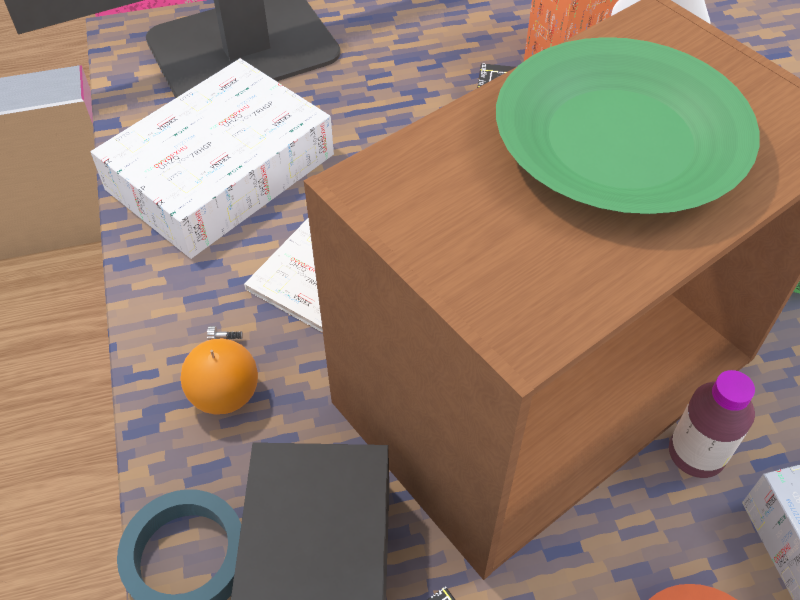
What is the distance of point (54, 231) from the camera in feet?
6.634

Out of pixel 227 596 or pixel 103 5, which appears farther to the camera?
pixel 103 5

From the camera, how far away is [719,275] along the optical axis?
81.6 centimetres

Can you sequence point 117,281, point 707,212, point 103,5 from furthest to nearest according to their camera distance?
point 103,5, point 117,281, point 707,212

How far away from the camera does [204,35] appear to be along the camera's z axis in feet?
3.746

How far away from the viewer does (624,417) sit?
80.2 centimetres

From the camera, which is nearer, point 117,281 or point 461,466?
point 461,466

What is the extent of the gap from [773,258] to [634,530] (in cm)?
26.1

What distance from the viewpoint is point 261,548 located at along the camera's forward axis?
2.150ft

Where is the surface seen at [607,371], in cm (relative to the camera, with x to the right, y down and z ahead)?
(19.7, 6.8, 83.2)

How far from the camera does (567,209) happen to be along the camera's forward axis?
57.3cm

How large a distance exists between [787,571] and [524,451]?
231mm

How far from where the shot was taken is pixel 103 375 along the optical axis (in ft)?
6.106

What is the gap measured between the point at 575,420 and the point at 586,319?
301 millimetres

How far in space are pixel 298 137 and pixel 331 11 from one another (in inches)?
12.58

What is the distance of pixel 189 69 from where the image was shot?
1.100m

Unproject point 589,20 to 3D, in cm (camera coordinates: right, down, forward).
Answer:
(22.1, -32.7, 102.5)
